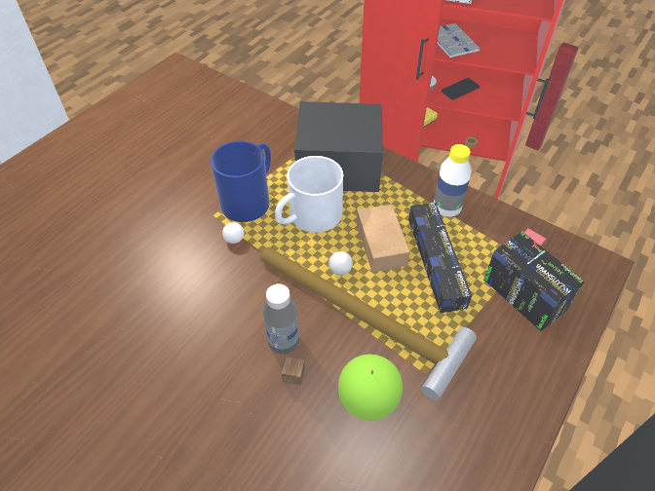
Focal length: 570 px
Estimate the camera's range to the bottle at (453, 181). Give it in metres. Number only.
0.904
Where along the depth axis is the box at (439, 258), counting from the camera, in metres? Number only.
0.865
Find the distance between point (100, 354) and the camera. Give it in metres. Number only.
0.810
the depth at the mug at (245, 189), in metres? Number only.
0.903
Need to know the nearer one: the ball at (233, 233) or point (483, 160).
ball at (233, 233)
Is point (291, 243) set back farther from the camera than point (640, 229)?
Nope.
